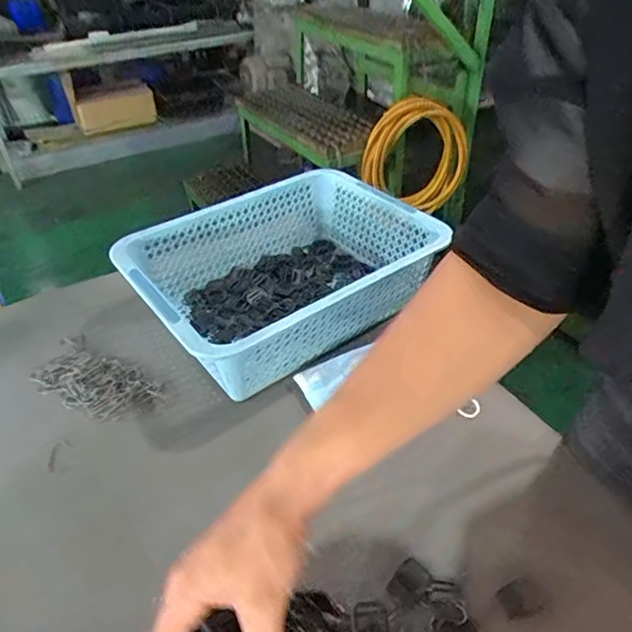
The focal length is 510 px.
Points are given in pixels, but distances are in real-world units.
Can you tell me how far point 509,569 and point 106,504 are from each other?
397mm

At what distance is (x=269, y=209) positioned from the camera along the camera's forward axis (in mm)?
829

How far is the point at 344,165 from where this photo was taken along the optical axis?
1585mm

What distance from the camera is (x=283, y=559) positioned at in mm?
266

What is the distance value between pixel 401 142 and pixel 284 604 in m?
1.52

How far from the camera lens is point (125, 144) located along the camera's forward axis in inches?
104.72

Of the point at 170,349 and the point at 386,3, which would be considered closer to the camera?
the point at 170,349

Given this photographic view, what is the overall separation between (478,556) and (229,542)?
0.29 meters

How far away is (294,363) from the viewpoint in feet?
2.11

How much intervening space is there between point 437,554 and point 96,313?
1.903 feet

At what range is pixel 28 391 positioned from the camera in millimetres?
640

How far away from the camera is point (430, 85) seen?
1.65m

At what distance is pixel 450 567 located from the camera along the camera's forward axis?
0.46 metres

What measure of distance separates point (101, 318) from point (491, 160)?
1.67 m

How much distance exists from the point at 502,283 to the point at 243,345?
28.3cm

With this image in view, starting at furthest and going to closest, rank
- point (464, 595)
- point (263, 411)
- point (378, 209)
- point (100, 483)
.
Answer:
point (378, 209) > point (263, 411) > point (100, 483) > point (464, 595)

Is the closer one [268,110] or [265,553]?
[265,553]

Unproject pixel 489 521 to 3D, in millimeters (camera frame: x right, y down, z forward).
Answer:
(167, 199, 493)

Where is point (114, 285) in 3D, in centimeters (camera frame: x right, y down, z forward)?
(-32.2, -4.9, 81.5)

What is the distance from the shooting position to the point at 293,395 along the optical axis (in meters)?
0.63

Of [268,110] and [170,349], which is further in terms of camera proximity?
[268,110]

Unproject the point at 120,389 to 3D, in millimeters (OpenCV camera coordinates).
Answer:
(-246, 93, 642)

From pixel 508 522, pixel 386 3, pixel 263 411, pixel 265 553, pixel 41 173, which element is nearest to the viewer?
pixel 265 553
